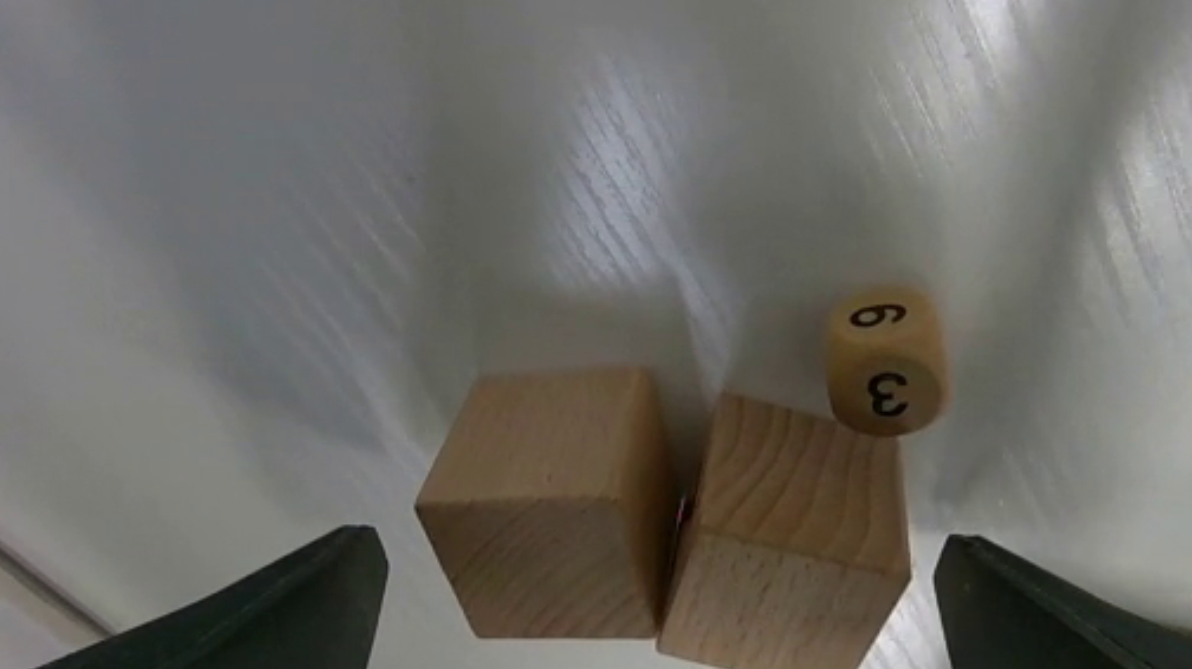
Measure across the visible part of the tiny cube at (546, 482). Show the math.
True size ≈ 4.0 cm
Edges: (546, 374), (546, 637)
Size in pixels = 637 - 374 = 263 px
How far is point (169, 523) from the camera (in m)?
0.184
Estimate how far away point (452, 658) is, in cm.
19.9
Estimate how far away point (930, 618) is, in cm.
17.0
